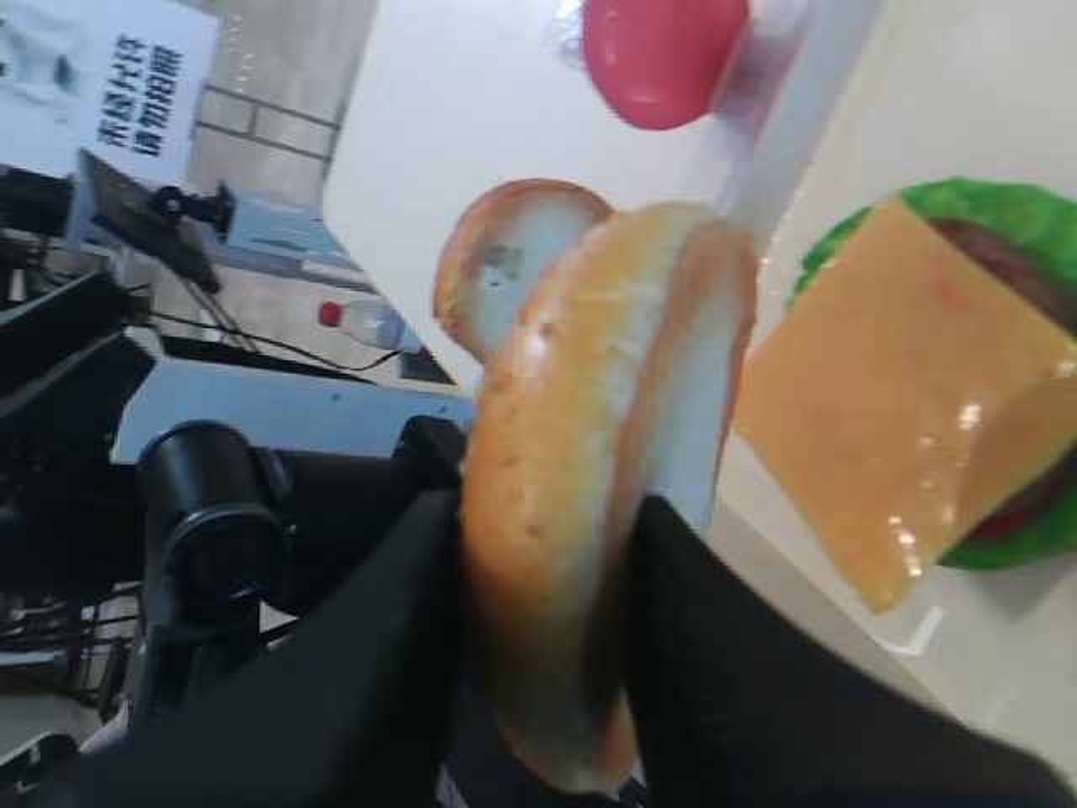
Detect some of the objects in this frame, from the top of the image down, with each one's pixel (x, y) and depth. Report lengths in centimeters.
1. red tomato: [658, 64], 32.4 cm
2. white sign: [122, 81], 241.1 cm
3. green lettuce: [1044, 224], 23.5 cm
4. brown burger patty: [1002, 258], 22.4 cm
5. orange cheese slice: [909, 393], 22.9 cm
6. red tomato: [1030, 504], 22.9 cm

